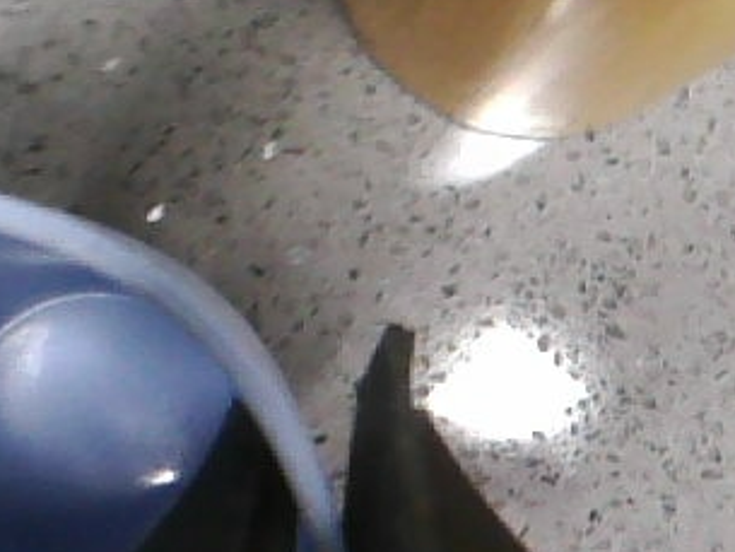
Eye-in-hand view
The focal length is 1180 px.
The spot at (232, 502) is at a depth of 97 mm.
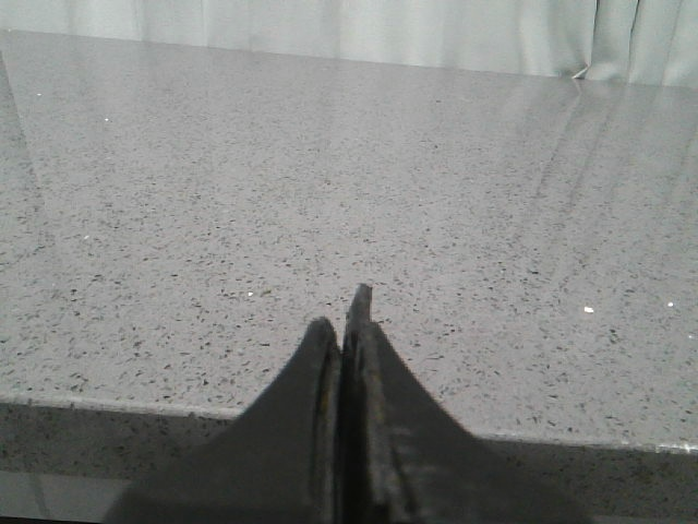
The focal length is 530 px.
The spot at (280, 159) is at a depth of 399 mm.
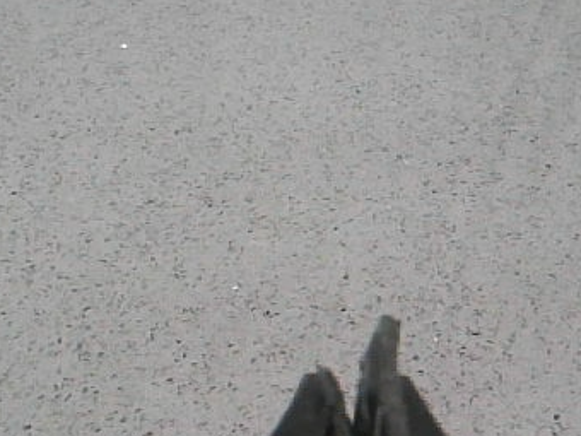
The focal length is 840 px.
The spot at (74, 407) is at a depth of 336 mm.
